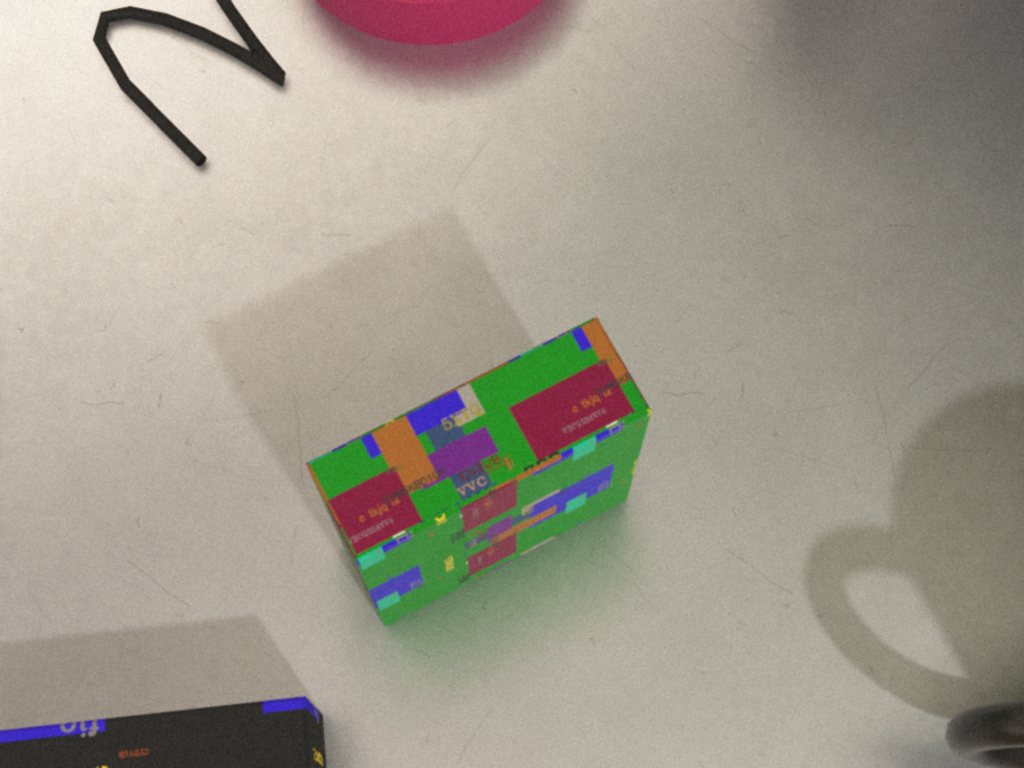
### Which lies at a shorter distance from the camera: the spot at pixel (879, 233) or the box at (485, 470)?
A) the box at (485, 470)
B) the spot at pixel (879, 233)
A)

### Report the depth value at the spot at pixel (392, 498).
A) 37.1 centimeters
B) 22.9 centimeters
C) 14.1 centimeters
A)

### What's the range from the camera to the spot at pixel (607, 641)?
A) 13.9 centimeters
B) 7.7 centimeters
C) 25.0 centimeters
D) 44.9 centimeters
D)

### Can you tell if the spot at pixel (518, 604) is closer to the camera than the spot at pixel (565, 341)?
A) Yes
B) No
B)

